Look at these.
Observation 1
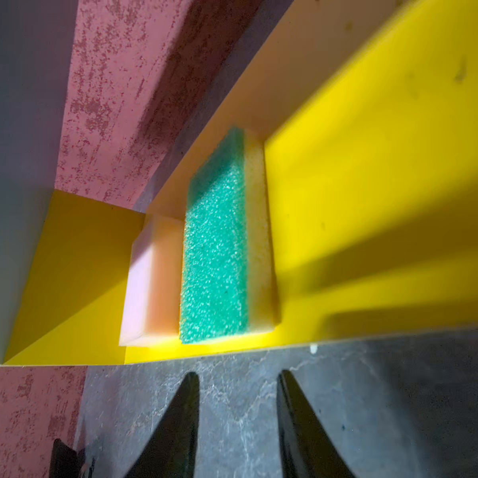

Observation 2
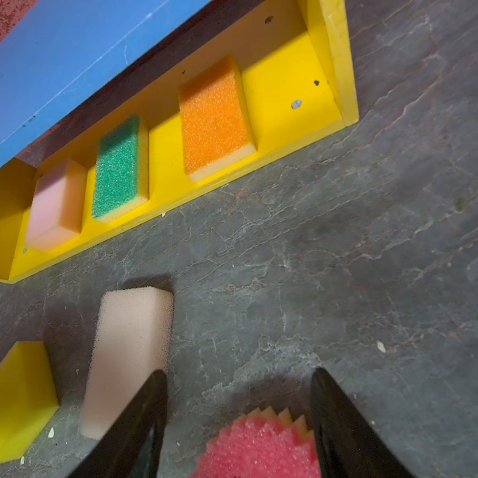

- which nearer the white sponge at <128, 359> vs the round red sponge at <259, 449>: The round red sponge.
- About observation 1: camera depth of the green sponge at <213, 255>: 15 centimeters.
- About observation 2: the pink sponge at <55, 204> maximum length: 12 centimeters.
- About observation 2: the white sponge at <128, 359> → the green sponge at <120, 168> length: 19 centimeters.
